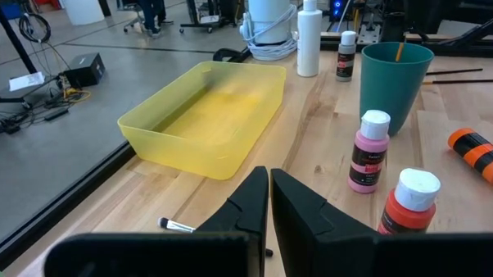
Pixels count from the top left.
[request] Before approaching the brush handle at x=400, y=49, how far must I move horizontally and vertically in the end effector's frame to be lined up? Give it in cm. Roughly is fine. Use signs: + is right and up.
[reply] [21, 4]
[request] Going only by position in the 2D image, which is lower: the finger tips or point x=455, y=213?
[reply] point x=455, y=213
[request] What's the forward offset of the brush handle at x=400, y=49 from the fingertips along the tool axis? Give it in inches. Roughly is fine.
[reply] 12
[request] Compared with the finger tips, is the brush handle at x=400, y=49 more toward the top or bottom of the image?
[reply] top
